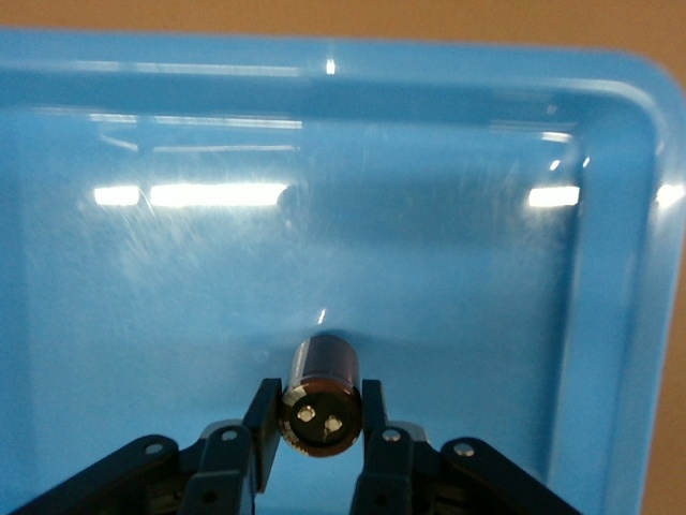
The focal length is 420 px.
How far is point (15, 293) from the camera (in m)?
0.195
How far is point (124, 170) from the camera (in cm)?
18.5
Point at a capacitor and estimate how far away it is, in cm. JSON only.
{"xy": [319, 412], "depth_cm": 14.5}
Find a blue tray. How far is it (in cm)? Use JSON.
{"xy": [465, 209], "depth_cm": 18.6}
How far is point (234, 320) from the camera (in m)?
0.195
